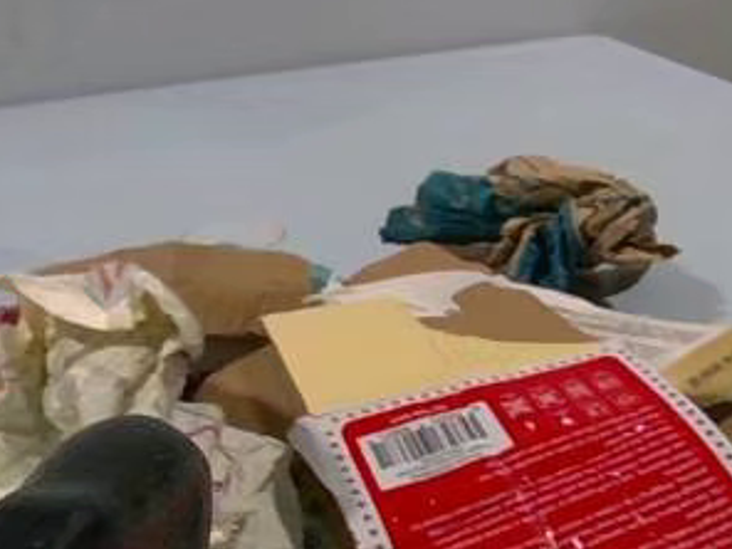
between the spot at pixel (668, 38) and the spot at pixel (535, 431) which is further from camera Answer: The spot at pixel (668, 38)
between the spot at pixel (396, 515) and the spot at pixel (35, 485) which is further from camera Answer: The spot at pixel (396, 515)
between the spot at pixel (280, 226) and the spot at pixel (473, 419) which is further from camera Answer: The spot at pixel (280, 226)
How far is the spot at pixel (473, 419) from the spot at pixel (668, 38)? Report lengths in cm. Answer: ~79 centimetres
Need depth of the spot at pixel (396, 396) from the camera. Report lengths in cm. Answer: ~25 centimetres
